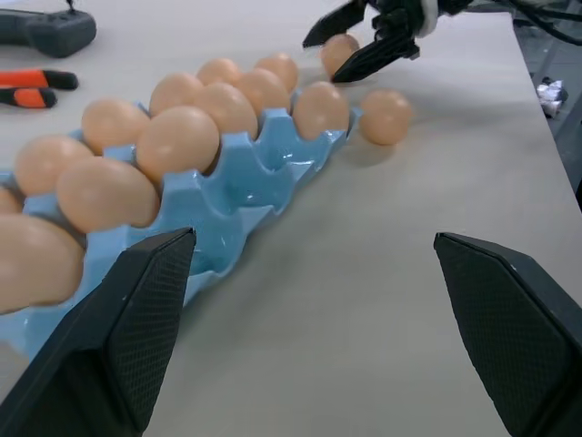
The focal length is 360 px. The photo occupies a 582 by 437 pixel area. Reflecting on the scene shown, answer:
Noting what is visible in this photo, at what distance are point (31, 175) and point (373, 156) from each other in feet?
0.728

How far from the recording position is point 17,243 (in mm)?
143

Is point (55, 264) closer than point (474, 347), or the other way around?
point (474, 347)

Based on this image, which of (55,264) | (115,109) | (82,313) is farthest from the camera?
(115,109)

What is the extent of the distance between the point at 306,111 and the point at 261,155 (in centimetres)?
5.1

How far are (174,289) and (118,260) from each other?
16 millimetres

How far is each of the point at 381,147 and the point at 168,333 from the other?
0.247 metres

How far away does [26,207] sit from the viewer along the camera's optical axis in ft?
0.547

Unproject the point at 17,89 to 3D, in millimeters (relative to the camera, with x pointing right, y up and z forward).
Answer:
(-253, 121, 329)

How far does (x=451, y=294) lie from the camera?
0.315 feet

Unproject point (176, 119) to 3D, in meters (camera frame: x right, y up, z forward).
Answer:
(-0.062, 0.055, 0.196)

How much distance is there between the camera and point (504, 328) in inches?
2.79

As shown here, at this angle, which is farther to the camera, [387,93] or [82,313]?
[387,93]

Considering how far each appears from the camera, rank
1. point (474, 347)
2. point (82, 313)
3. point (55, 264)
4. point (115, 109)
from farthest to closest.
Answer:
point (115, 109) > point (55, 264) > point (474, 347) > point (82, 313)

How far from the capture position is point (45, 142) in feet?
0.603

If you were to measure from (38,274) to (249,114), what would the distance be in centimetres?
14.6

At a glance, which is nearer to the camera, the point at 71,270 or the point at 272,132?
the point at 71,270

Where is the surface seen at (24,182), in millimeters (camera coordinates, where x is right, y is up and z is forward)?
(-136, 19, 181)

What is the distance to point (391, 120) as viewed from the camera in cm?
26.9

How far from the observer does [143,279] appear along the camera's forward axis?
6.8 cm

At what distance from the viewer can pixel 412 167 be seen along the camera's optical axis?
0.270 metres

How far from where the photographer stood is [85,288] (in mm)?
147

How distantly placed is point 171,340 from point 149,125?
5.87 inches
